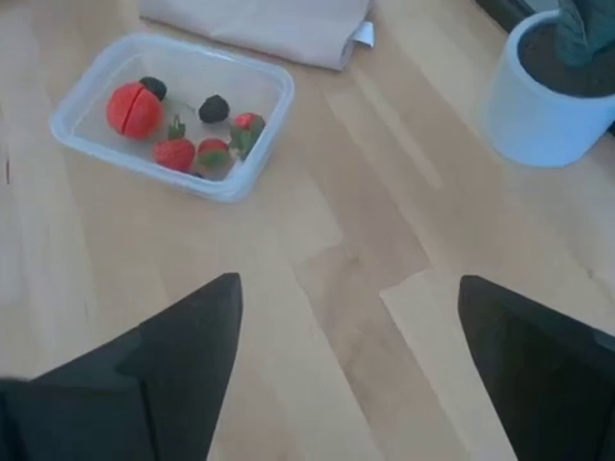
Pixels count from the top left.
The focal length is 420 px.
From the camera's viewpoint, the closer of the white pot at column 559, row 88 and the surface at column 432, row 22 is the white pot at column 559, row 88.
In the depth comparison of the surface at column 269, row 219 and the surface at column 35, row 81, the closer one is the surface at column 269, row 219.
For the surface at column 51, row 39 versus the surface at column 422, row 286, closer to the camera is the surface at column 422, row 286.
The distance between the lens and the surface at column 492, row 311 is 9 centimeters.
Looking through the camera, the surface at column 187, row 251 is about 33 centimeters away.
